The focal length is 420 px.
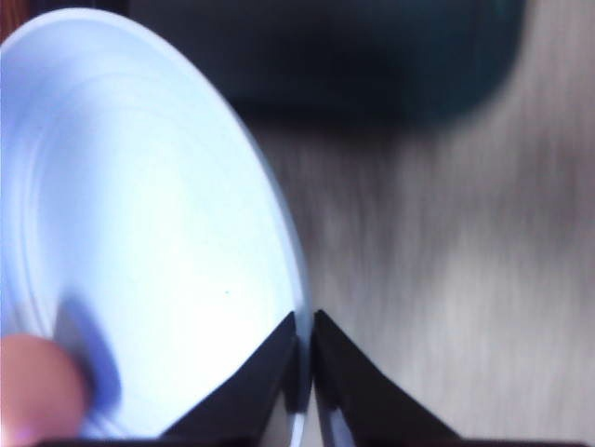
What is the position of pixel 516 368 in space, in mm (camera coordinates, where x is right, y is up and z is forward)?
(72, -50, 145)

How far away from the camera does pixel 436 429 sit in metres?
0.068

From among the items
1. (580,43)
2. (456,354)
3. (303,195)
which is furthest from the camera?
(303,195)

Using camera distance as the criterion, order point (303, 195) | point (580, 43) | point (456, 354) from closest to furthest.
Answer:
1. point (580, 43)
2. point (456, 354)
3. point (303, 195)

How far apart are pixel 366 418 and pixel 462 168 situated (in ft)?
0.334

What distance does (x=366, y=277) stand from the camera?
169mm

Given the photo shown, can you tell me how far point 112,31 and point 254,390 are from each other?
113 mm

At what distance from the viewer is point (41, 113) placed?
6.46 inches

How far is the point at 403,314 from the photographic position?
16.3cm

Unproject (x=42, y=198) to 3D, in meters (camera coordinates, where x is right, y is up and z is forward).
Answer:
(-0.113, 0.010, 0.182)

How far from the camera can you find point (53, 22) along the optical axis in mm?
132

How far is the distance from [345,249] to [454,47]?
83 mm

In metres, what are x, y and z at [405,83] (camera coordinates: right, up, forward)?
(0.035, 0.049, 0.149)

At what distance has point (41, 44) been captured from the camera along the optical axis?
0.459 feet

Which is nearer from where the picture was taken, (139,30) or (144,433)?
(139,30)

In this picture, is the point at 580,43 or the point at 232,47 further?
the point at 232,47

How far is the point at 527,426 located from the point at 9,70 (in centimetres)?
22.0

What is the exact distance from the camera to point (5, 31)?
0.239 m

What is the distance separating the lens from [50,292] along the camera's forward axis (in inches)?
7.29

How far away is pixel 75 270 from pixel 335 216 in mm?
111

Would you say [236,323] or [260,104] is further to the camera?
[260,104]

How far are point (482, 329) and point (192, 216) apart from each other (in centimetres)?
10.8

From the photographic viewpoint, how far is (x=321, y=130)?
0.172 m
